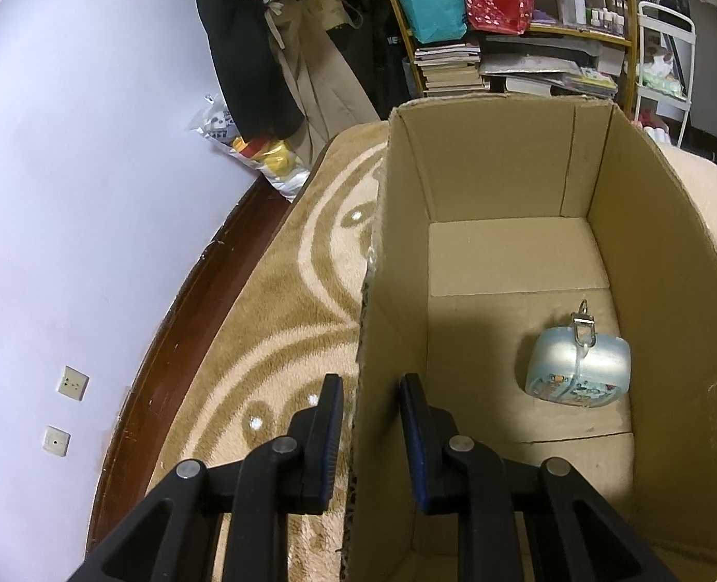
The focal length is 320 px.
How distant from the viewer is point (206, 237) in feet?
3.334

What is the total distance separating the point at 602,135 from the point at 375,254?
6.93 inches

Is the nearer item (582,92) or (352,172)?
(352,172)

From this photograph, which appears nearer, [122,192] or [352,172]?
[352,172]

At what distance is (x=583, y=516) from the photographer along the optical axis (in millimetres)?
45

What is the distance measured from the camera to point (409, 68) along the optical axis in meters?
0.804

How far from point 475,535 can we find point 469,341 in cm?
15.6

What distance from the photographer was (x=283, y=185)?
1.049 meters

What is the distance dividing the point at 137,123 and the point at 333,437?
1.023 metres

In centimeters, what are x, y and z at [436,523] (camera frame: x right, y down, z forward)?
(4.3, 13.0, 14.0)

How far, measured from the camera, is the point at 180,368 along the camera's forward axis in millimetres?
924

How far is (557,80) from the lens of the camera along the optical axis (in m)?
0.657

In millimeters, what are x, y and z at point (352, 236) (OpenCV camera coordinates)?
(-6, -53, 308)

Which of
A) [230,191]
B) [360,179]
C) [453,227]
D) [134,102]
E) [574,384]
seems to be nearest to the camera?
[574,384]

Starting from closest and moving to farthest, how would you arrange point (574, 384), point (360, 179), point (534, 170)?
1. point (574, 384)
2. point (534, 170)
3. point (360, 179)

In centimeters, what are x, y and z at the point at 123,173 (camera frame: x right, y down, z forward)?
(-67.8, -34.4, 69.0)

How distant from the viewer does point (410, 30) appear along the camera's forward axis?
67.6 centimetres

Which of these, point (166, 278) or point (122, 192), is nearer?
point (122, 192)

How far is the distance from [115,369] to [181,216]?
54.2 centimetres

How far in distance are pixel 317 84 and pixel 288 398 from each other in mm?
910

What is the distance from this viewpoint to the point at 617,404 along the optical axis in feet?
0.450

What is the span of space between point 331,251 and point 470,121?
18.2cm

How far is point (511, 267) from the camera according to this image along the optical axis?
20.9cm
